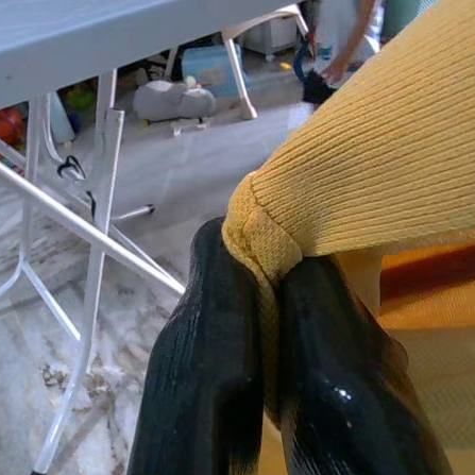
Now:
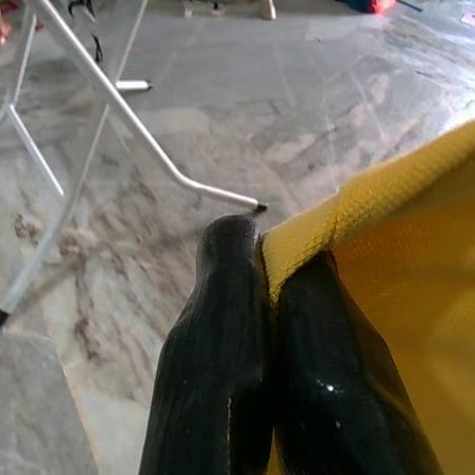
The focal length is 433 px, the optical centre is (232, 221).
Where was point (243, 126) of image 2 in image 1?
hidden
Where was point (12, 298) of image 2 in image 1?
[46, 455]
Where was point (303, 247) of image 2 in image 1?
moved
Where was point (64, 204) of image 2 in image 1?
[83, 344]
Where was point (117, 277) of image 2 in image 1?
hidden
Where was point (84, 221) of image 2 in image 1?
[108, 357]
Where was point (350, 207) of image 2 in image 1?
moved
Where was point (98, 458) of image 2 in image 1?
out of view
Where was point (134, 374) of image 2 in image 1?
out of view
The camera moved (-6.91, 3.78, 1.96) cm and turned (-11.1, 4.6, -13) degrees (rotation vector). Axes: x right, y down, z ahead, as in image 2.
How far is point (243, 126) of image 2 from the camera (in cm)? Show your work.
Match in image 1: hidden, so can't triangulate
Estimated depth ≈ 122.0 cm
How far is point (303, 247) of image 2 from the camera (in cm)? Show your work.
Match in image 1: it moved, so can't triangulate
Estimated depth ≈ 6.9 cm
